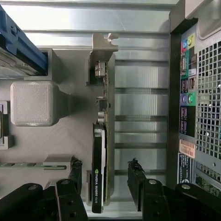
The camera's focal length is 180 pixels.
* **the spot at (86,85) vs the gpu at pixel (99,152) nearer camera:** The gpu at pixel (99,152).
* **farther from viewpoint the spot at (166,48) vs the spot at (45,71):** The spot at (166,48).
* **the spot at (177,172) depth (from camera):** 10 inches.
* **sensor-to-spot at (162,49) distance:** 10 inches.
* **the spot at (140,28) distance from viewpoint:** 10 inches.
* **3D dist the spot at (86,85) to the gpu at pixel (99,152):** 4 inches.
